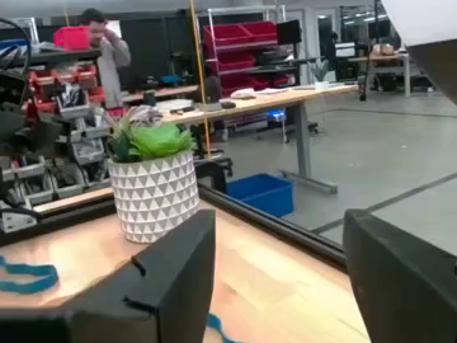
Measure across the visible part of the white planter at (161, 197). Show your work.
Actual span ≈ 12.2 cm
Opposite edges: (116, 203), (197, 193)
Span in the image = √((197 − 116)² + (203 − 193)²) = 82 px
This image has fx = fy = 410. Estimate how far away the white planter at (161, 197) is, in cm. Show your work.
Distance from the camera = focal length × actual span / span in the image = 410 × 12.2 / 82 = 61.0 cm
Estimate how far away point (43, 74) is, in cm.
209.9
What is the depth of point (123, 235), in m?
0.651
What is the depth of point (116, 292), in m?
0.062
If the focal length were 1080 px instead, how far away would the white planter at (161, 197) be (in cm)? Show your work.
Distance from the camera = focal length × actual span / span in the image = 1080 × 12.2 / 82 = 160.7 cm
